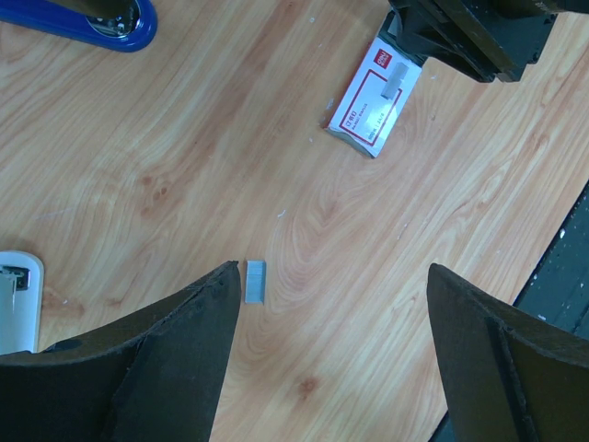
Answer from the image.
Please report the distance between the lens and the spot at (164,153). about 10.0 inches
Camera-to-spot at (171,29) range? about 9.7 inches
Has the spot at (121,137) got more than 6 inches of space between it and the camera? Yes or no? yes
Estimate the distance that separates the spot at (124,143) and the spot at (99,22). about 2.6 inches
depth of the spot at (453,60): about 8.7 inches
